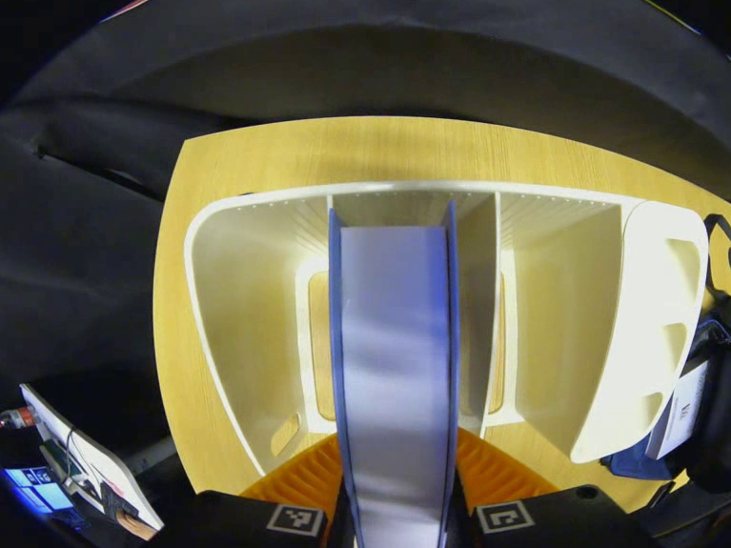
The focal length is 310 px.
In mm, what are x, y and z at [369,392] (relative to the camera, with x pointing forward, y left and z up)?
(96, 0, -46)

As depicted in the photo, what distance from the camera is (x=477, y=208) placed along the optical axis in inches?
5.93

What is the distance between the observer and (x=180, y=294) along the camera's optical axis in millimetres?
329

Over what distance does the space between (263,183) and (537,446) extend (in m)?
0.483

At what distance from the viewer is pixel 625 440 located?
0.140 m

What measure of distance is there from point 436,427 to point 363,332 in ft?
0.153

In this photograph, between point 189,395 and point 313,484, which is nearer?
point 313,484

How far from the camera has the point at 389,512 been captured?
8.4 centimetres

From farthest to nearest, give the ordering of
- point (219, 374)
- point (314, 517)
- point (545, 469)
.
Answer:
point (545, 469)
point (219, 374)
point (314, 517)

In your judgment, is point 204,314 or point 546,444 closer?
point 204,314

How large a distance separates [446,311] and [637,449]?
46.7 cm

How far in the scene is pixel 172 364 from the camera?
321 mm

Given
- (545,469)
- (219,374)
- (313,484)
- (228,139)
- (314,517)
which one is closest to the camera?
(314,517)

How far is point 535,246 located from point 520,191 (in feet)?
0.483

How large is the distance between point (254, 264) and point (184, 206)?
22.2 centimetres

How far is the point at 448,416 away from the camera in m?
0.091

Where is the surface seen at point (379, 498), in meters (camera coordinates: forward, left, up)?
(0.086, -0.002, -0.098)

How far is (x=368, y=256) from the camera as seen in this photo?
104 mm

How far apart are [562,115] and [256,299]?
1.262 feet

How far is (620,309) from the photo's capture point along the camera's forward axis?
125 mm

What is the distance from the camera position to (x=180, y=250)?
33.4 cm

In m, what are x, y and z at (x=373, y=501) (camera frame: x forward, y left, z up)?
(0.086, 0.001, -0.100)

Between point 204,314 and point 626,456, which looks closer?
point 204,314
